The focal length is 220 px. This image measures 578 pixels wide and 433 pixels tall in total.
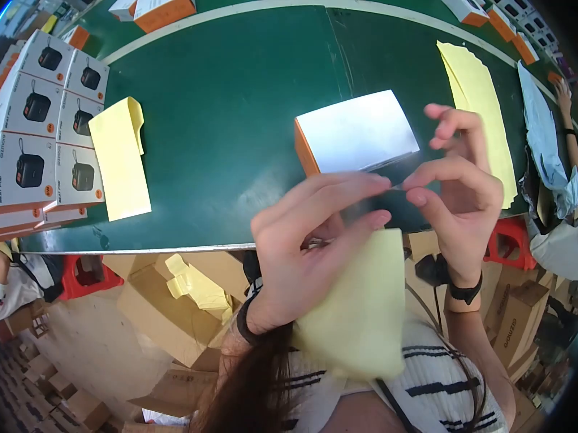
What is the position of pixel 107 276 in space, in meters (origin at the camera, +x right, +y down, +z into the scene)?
(-1.096, 0.365, 0.976)

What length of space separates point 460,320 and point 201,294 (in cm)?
113.0

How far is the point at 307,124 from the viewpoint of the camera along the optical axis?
0.167 meters

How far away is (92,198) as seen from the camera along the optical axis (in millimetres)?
261

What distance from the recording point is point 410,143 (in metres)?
0.168

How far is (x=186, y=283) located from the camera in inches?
41.17

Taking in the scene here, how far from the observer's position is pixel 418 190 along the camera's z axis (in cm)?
12.4

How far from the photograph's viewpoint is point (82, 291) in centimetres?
79.6

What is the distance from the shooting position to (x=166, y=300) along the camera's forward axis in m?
1.037

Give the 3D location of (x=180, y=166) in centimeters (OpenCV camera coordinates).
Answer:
(-15.4, -7.2, 28.4)

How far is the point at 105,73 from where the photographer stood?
252 mm

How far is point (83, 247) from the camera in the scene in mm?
301

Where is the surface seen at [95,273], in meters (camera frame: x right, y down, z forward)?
(-1.448, 0.430, 1.161)
